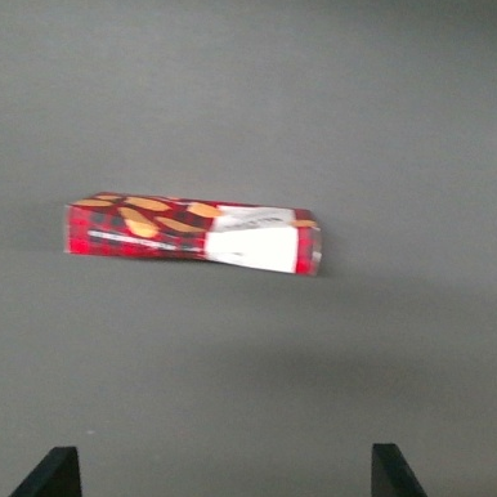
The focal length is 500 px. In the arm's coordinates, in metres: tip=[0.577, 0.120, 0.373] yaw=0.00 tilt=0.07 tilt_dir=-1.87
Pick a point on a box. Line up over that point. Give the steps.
Box: pixel (191, 232)
Where the gripper would land: (252, 258)
Gap right in the image ≈ -0.049 m
Gap up in the image ≈ 0.039 m
Image right, in the arm's axes = (cos(yaw), sin(yaw)) = (cos(0.00), sin(0.00)) = (1.000, 0.000)
Image up, in the arm's axes = (-sin(yaw), cos(yaw)) = (0.000, 1.000)
Move = gap right × image right + gap up × image up = -0.049 × (1.000, 0.000) + 0.039 × (0.000, 1.000) = (-0.049, 0.039) m
Goal = tip + move = (0.577, 0.120) + (-0.049, 0.039) = (0.528, 0.159) m
Distance to move = √((-0.049)² + 0.039²) = 0.063 m
Lined up before moving (within 0.02 m)? 0.063 ≥ 0.02, so no
